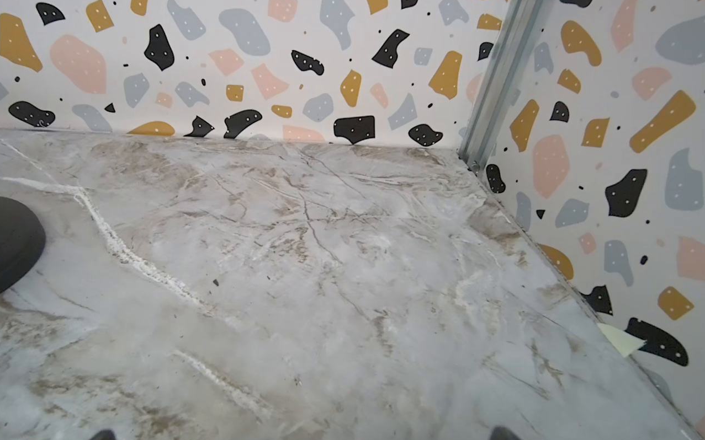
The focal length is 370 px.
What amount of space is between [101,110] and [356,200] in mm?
329

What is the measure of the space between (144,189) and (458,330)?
289 millimetres

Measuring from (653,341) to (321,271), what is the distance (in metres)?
0.275

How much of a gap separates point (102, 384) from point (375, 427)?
150 millimetres

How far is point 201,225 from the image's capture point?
30.0 centimetres

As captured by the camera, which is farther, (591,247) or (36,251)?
(591,247)

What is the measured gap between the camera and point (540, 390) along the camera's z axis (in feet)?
0.785

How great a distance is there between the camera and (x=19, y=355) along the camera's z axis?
184 millimetres

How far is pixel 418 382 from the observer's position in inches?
8.87

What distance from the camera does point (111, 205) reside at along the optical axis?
0.297 meters

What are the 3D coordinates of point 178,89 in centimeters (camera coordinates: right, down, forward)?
(-21.0, -14.7, 42.7)

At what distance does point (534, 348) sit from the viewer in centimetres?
26.4

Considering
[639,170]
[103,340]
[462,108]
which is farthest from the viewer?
[462,108]

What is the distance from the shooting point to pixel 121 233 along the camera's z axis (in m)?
0.274

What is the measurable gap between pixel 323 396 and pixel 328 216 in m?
0.167

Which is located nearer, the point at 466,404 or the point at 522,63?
the point at 466,404

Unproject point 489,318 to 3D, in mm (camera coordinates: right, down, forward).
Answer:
(96, 67, 278)

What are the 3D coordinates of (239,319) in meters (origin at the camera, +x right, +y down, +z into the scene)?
(-0.075, 0.061, 0.233)

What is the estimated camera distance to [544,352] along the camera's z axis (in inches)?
10.40

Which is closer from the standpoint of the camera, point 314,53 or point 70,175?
point 70,175

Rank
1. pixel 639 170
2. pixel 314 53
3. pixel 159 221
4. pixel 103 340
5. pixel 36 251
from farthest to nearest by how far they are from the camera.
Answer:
pixel 314 53
pixel 639 170
pixel 159 221
pixel 36 251
pixel 103 340

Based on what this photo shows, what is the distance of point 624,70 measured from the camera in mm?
368

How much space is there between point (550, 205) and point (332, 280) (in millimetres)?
284
